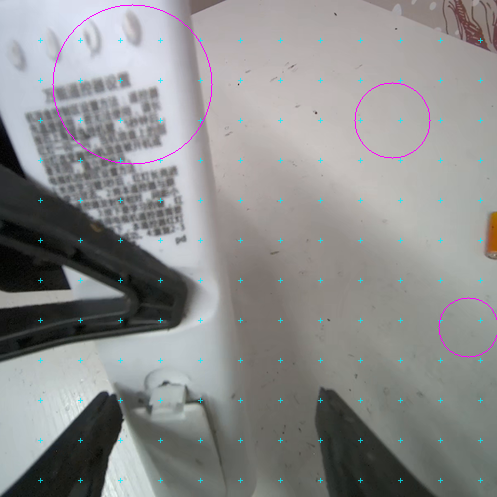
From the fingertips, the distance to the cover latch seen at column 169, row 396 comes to 1.5 cm.
